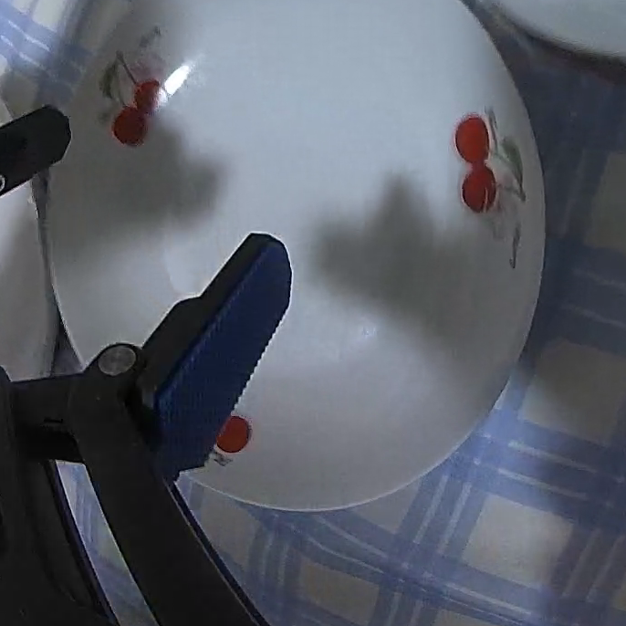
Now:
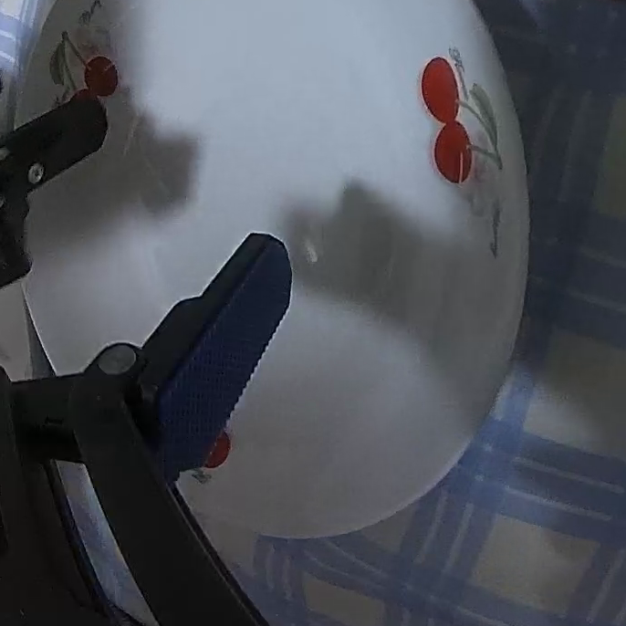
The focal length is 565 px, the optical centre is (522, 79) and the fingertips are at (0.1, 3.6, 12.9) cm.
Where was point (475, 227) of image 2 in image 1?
[495, 247]
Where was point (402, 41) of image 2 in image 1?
[442, 98]
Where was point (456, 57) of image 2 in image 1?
[490, 115]
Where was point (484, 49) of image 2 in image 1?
[515, 110]
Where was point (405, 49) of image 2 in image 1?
[444, 105]
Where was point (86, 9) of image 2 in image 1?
[144, 36]
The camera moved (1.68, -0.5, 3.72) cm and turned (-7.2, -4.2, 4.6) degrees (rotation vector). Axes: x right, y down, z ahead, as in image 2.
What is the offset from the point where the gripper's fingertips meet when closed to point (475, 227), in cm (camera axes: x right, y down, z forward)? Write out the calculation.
In image 1: (495, 247)
Lens distortion: small
Without the rotation = (495, 247) rotated by (7.2, 4.2, -4.6) degrees = (547, 172)
Parallax in x = 547 - 475 = 72 px
Pixels from centre = 547 - 522 = 25 px
Depth = (focal length × move right - pixels from centre × move ahead) / parallax = (565 × 1.68 - 25 × 3.72) / 72 = (949.2 - 93) / 72 = 856.2 / 72 = 11.9 cm
Right of the camera = (x - centre x) × depth / focal length = (475 - 522) × 11.9 / 565 = -1.0 cm
Down from the camera = (y - centre y) × depth / focal length = (227 - 79) × 11.9 / 565 = 3.1 cm
From the fingertips = (right, down, depth) - fingertips = (-1.0, 3.1, 11.9) - (0.1, 3.6, 12.9) = (-1.1, -0.5, -1.0) cm
Between the fingers? yes
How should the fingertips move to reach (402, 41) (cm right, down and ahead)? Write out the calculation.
In image 1: (442, 98)
Lens distortion: small
Without the rotation = (442, 98) rotated by (7.2, 4.2, -4.6) degrees = (483, 32)
Parallax in x = 483 - 402 = 81 px
Pixels from centre = 483 - 522 = -39 px
Depth = (focal length × move right - pixels from centre × move ahead) / parallax = (565 × 1.68 - (-39) × 3.72) / 81 = (949.2 - (-145.08)) / 81 = 1094.28 / 81 = 13.5 cm
Right of the camera = (x - centre x) × depth / focal length = (402 - 522) × 13.5 / 565 = -2.9 cm
Down from the camera = (y - centre y) × depth / focal length = (41 - 79) × 13.5 / 565 = -0.9 cm
From the fingertips = (right, down, depth) - fingertips = (-2.9, -0.9, 13.5) - (0.1, 3.6, 12.9) = (-3.0, -4.5, 0.6) cm
Between the fingers? no
